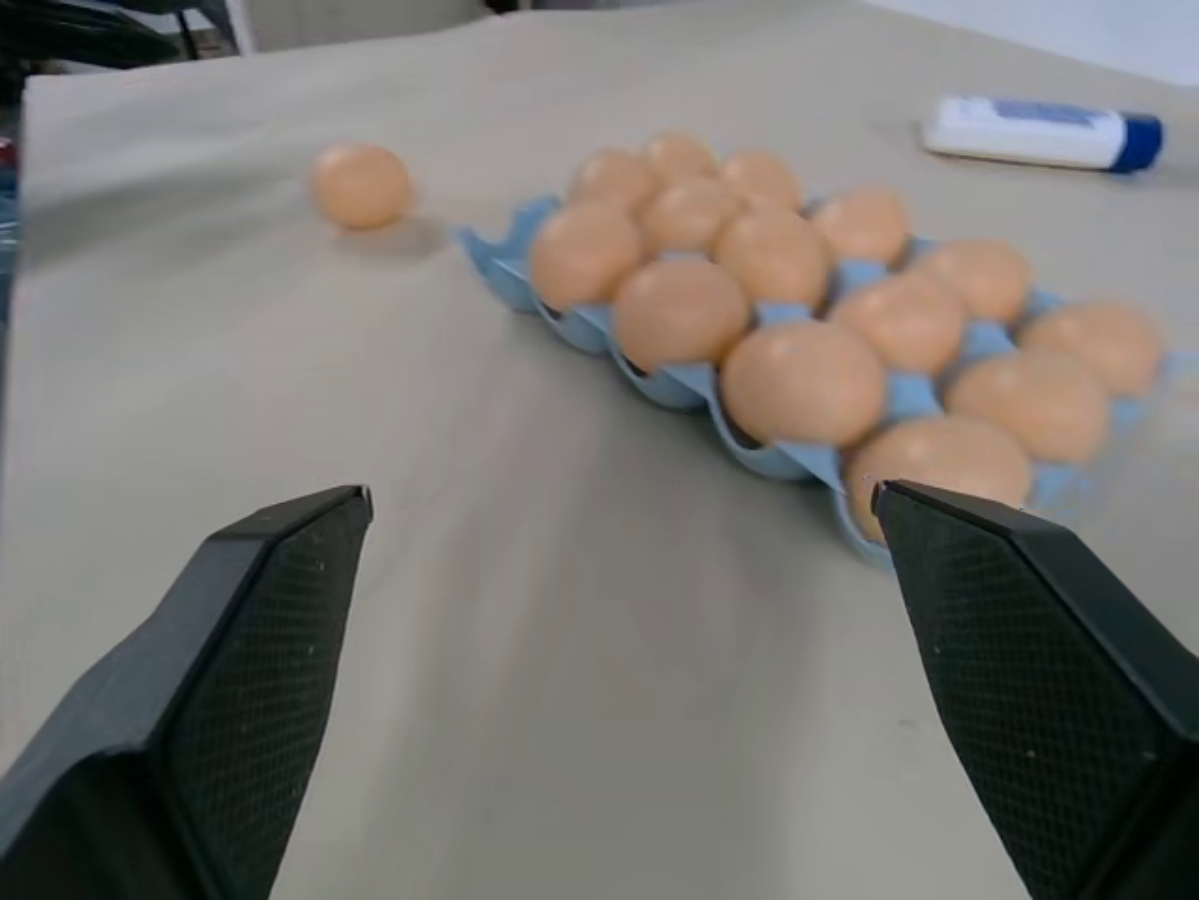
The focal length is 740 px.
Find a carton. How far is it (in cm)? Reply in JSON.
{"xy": [503, 269], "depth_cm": 32.1}
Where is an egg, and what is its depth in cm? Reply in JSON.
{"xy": [360, 184], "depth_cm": 37.1}
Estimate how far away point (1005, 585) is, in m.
0.074
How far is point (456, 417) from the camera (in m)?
0.277
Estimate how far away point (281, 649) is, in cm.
7.3
